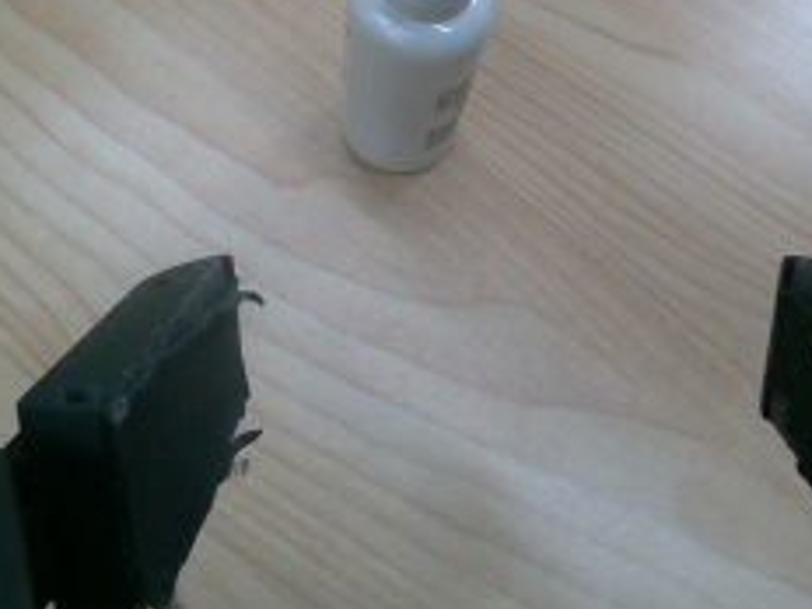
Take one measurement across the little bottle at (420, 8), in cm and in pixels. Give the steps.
Actual size ≈ 2.9 cm
Endpoints: (348, 4), (491, 12)
Size in pixels = sqrt((491 - 348)^2 + (12 - 4)^2) = 143 px
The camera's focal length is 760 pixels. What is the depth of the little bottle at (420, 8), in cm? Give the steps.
Distance = focal length * actual size / size in pixels = 760 * 2.9 / 143 = 15.4 cm
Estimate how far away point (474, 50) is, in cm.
15.8
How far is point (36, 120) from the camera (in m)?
0.188
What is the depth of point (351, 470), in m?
0.166
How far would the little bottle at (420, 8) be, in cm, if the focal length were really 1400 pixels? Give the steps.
Distance = focal length * actual size / size in pixels = 1400 * 2.9 / 143 = 28.4 cm
